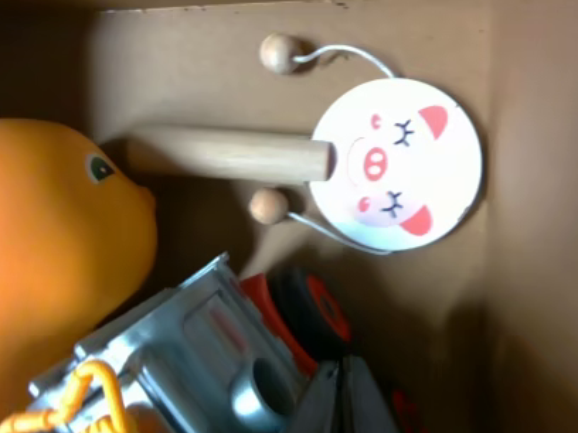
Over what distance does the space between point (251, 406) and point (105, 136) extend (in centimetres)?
11.0

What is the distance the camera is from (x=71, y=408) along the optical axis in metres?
0.079

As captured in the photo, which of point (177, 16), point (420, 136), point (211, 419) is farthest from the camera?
point (177, 16)

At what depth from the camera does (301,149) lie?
13.8 centimetres

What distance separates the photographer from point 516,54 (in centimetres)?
11.5

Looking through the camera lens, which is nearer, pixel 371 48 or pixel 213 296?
pixel 213 296

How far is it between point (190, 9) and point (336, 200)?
0.078 m

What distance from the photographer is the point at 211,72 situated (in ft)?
0.502

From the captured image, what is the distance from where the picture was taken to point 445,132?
0.429ft

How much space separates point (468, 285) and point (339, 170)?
5.5 centimetres

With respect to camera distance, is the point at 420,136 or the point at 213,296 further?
the point at 420,136

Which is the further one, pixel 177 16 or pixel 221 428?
pixel 177 16

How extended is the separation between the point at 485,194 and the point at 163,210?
0.104m

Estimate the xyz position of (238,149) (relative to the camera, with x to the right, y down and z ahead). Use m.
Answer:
(-0.015, -0.020, 0.142)

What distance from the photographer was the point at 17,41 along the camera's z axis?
0.166 metres

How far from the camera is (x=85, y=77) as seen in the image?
0.162 meters

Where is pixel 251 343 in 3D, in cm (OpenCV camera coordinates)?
(-0.8, 2.8, 10.1)

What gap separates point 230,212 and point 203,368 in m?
0.070

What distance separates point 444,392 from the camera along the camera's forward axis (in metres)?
0.144

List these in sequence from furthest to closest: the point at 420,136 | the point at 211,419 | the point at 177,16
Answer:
the point at 177,16 → the point at 420,136 → the point at 211,419

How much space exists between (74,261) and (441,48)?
117 millimetres

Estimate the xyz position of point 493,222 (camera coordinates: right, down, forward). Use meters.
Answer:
(0.061, 0.002, 0.132)

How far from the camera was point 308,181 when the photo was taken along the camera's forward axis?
0.144 m
